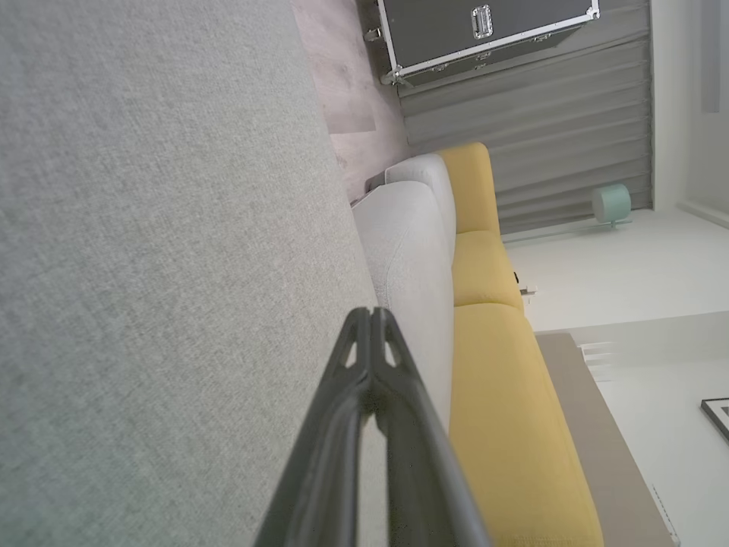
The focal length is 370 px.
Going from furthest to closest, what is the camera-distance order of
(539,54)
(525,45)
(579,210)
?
(579,210) > (539,54) > (525,45)

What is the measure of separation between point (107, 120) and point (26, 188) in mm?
40

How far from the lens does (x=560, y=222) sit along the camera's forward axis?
3506 millimetres

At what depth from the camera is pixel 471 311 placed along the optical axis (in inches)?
65.80

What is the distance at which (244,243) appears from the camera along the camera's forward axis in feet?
0.608

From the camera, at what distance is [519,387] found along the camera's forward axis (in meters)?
1.136

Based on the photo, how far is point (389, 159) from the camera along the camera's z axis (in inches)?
97.91

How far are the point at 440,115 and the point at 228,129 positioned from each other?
3516 millimetres

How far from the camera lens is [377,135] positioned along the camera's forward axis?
2234mm

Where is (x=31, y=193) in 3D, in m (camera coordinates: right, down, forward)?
(-0.093, -0.023, 0.102)

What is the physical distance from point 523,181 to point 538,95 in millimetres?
719

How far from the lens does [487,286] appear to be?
6.073 ft

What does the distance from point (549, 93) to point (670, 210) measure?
57.40 inches

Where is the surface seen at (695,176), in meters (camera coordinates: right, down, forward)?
(2.765, -0.815, 3.021)

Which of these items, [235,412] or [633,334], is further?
[633,334]

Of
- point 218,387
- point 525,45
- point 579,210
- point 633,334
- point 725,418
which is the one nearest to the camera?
point 218,387

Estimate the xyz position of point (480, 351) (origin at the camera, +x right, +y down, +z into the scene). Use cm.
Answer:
(42.8, 28.8, 136.2)

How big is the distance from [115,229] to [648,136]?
13.299 feet

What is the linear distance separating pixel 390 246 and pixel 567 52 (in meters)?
3.246

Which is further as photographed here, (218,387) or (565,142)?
(565,142)

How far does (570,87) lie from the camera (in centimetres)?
308.1

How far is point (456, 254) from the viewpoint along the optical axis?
2.335 metres

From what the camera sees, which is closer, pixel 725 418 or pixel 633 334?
pixel 725 418
